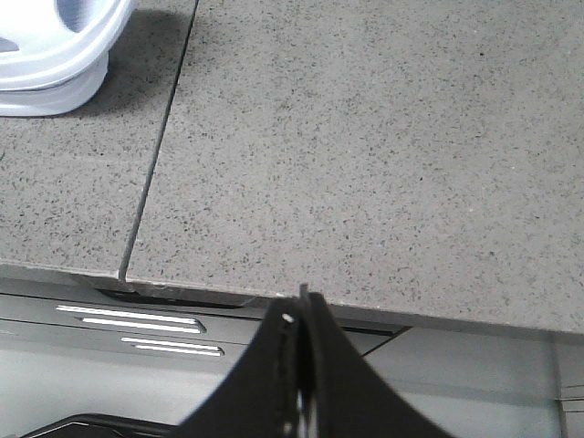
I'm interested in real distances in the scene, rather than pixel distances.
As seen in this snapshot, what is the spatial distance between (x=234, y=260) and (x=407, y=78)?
0.198 m

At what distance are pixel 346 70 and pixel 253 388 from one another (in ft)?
1.038

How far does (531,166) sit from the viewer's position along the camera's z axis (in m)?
0.323

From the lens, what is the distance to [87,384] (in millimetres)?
1106

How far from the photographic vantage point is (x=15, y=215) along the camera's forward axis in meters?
0.294

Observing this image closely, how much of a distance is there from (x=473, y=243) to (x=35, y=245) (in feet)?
0.924

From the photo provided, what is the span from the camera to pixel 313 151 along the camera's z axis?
323 millimetres

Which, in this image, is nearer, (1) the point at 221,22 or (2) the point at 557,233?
(2) the point at 557,233

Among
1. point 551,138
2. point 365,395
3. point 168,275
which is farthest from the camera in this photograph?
point 551,138

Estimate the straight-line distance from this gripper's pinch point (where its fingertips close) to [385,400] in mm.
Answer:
49

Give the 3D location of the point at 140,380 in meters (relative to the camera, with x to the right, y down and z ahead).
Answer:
(-0.364, 0.424, 1.113)

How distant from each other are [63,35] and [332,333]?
256 mm

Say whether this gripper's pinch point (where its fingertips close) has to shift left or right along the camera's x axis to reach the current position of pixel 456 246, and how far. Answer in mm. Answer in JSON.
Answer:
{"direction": "right", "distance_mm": 107}

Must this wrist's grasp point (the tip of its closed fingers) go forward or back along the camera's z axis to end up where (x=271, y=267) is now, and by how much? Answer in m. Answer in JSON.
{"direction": "forward", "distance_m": 0.169}

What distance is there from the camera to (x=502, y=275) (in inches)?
11.36

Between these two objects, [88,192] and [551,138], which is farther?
[551,138]

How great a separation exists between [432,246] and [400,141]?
0.269 ft

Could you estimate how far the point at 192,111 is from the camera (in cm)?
33.3

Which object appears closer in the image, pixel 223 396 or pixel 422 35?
pixel 223 396

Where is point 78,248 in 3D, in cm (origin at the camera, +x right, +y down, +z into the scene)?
(-13.4, 2.6, 28.7)

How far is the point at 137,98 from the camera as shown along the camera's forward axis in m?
0.336

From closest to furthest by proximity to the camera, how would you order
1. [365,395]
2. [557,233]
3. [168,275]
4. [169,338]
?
1. [365,395]
2. [168,275]
3. [557,233]
4. [169,338]

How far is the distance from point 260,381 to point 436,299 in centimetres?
22.8

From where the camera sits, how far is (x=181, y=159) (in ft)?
1.038

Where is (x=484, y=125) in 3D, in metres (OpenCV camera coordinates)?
(0.146, -0.062, 0.337)

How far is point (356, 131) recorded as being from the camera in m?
0.331

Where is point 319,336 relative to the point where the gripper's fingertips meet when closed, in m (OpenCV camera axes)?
(0.003, -0.006, -0.026)
